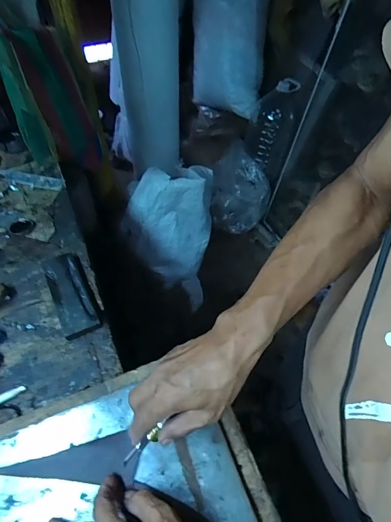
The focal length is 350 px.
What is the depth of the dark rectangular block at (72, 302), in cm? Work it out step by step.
Endpoints: (59, 255), (85, 334)
Physical span ≈ 12.8 cm
Span in pixels = √((85 - 59)² + (334 - 255)²) = 83 px
Distance from the camera = focal length × physical span / span in pixels = 350 × 12.8 / 83 = 54.0 cm
